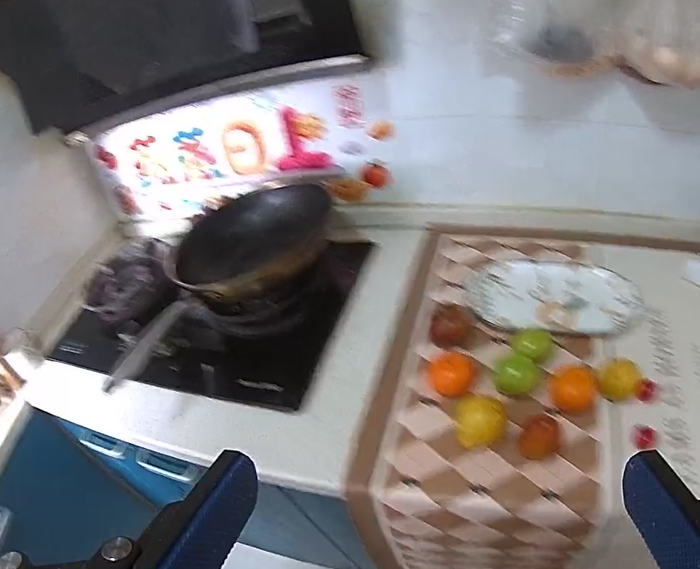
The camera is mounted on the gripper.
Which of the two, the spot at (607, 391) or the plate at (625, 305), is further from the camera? the plate at (625, 305)
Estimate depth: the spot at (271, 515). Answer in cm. 71.1 centimetres
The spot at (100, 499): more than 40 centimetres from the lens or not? yes
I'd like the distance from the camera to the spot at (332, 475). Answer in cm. 53.6 centimetres
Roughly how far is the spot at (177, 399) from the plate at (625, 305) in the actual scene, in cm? 75.5 centimetres
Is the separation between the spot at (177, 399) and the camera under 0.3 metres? no
